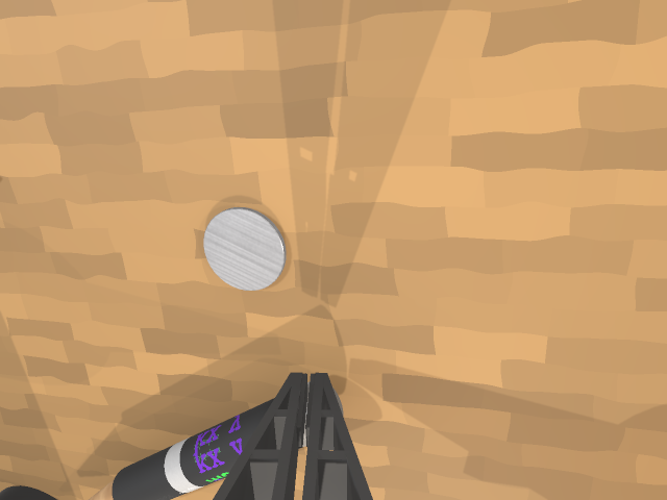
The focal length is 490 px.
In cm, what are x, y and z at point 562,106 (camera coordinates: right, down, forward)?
(4.9, -3.1, 10.4)

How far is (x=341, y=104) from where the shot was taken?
11.6 centimetres

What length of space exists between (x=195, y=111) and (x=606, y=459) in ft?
0.469

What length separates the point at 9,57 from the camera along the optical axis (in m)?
0.137

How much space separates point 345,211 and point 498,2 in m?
0.057

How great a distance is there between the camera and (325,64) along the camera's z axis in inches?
4.49

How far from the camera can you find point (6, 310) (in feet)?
0.568

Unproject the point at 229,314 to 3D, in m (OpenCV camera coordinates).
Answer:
(-0.031, 0.019, 0.147)

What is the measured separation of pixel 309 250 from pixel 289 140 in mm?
30

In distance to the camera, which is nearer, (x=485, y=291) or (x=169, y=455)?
(x=485, y=291)

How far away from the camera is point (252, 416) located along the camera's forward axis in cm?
14.4

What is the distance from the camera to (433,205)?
0.390ft

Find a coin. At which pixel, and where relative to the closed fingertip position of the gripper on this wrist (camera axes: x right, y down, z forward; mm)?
[244,248], offset (-18, -36, 4)

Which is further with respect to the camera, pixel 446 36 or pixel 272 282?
pixel 272 282

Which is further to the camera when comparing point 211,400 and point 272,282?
point 211,400

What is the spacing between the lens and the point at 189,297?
0.149 metres

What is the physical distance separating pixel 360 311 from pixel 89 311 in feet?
0.306

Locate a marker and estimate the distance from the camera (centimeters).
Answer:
[189,460], 15.3 centimeters

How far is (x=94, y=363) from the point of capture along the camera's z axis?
0.170 meters
